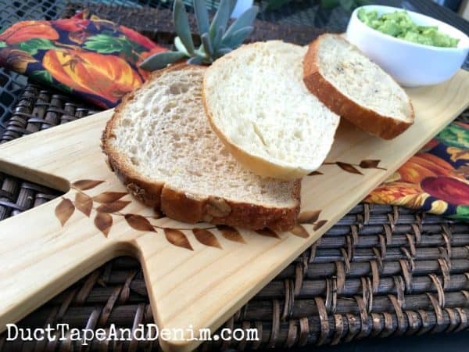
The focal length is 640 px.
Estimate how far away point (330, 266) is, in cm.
36.1
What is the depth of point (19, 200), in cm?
36.0
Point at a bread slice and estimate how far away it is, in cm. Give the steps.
Pixel: (190, 159)
Edge pixels: (121, 104), (287, 229)
Size in pixels = √((287 − 121)² + (229 − 104)²) = 208 px
Real size ≈ 12.3 cm
Depth = focal length × real size ÷ size in pixels = 640 × 12.3 ÷ 208 = 37.8 cm
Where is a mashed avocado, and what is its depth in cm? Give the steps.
Pixel: (406, 28)
Edge pixels: (358, 13), (456, 44)
Size in pixels = √((456 − 358)² + (44 − 13)²) = 103 px
Real size ≈ 8.2 cm
Depth = focal length × real size ÷ size in pixels = 640 × 8.2 ÷ 103 = 51.0 cm
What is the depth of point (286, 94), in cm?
43.8
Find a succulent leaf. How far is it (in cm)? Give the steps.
Pixel: (161, 60)
Edge pixels: (140, 66), (184, 53)
Size in pixels = √((184 − 140)² + (66 − 53)²) = 46 px
Real size ≈ 3.3 cm
Depth = focal length × real size ÷ size in pixels = 640 × 3.3 ÷ 46 = 45.9 cm
